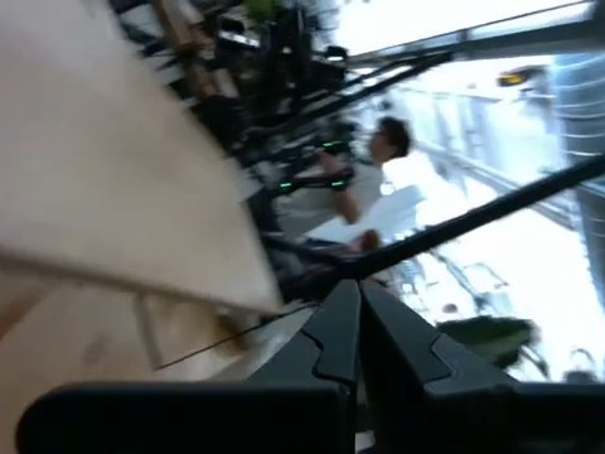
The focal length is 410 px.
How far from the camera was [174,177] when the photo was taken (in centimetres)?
28.2

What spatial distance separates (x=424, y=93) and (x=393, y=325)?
3.664 m

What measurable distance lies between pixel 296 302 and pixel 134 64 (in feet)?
1.917

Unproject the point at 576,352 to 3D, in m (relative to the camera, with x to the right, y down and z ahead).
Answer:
(1.980, 0.906, 2.796)

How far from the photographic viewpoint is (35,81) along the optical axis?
0.164m

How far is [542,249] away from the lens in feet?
9.509

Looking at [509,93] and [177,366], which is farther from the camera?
[509,93]

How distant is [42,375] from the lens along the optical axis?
292mm

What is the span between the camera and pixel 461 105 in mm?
3117

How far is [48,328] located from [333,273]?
0.558m

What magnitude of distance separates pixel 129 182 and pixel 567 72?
2.368 m

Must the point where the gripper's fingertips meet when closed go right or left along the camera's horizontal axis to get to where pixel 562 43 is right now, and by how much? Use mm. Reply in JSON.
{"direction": "right", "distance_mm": 1282}

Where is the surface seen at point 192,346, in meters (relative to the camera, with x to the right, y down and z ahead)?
(-0.139, 0.151, 0.526)

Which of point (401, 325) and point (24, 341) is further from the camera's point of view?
point (24, 341)

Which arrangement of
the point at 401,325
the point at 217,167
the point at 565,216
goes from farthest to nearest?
the point at 565,216
the point at 217,167
the point at 401,325

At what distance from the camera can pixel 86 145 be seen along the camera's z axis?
18.2cm

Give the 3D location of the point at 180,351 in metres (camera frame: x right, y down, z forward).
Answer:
(-0.144, 0.148, 0.493)

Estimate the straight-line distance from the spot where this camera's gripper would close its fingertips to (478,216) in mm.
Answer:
755

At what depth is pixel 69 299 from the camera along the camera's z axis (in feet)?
1.157

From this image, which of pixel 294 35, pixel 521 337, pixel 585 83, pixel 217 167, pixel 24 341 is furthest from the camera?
pixel 585 83

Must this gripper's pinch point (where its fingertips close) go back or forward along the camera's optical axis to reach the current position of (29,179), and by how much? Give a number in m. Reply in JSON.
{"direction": "forward", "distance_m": 0.029}

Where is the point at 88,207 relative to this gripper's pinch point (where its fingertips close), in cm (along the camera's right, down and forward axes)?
(-9.9, -2.7, 5.4)

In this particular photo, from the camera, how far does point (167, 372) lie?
44.4cm

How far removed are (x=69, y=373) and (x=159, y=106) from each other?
0.703 feet

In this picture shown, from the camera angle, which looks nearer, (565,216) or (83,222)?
(83,222)

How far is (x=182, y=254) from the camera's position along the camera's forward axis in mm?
232

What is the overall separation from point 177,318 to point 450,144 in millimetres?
3268
